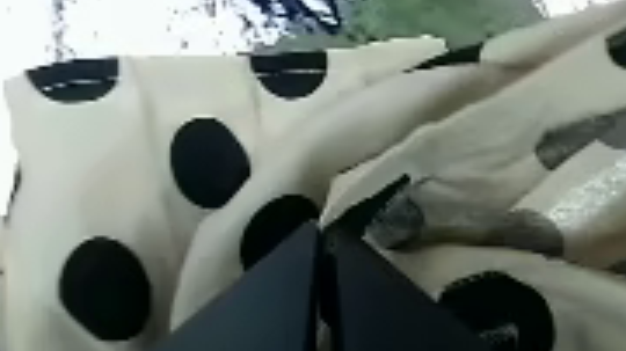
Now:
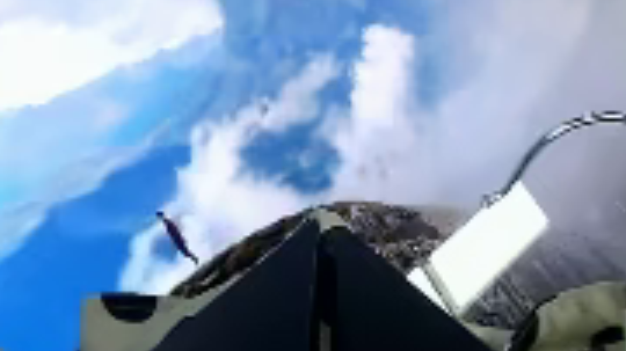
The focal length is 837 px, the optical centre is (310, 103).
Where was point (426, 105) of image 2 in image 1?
out of view
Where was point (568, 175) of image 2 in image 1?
out of view
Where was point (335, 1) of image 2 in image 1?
out of view
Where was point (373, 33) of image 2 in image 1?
out of view
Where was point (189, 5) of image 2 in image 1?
out of view
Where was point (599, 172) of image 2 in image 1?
out of view
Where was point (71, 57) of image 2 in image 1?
out of view
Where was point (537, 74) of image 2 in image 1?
out of view
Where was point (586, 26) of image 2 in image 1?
out of view
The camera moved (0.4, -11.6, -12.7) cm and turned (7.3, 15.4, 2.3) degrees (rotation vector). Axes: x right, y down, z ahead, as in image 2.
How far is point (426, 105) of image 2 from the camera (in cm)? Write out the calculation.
Same point in image 1: out of view, so can't triangulate
Depth by eye ≈ 60.7 cm
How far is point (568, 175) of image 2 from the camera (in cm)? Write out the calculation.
Same point in image 1: out of view, so can't triangulate
Depth by eye ≈ 65.4 cm
